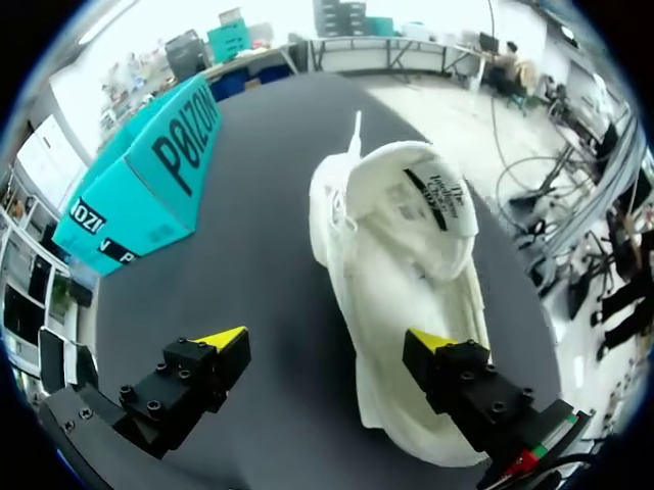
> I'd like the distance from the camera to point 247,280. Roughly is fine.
9 inches.
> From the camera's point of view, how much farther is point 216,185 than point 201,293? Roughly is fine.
4 inches.
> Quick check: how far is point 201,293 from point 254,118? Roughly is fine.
16 inches.
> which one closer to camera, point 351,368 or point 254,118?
Point 351,368.
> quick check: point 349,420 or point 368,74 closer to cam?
Point 349,420.
